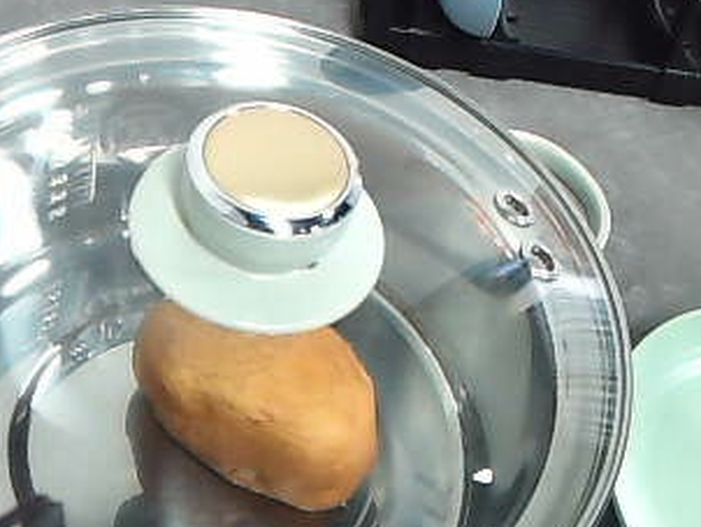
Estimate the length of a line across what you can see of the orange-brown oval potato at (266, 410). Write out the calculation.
Physical size ≈ 8.0 cm
Opposite edges: (142, 390), (374, 428)
Apparent size = √((374 - 142)² + (428 - 390)²) = 235 px
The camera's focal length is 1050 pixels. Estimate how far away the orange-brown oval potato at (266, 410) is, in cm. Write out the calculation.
Depth = focal length · physical size / apparent size = 1050 · 8.0 / 235 = 35.7 cm
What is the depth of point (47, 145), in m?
0.36
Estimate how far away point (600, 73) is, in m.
0.64
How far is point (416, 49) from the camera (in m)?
0.61
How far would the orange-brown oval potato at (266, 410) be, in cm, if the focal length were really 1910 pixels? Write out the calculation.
Depth = focal length · physical size / apparent size = 1910 · 8.0 / 235 = 65.0 cm
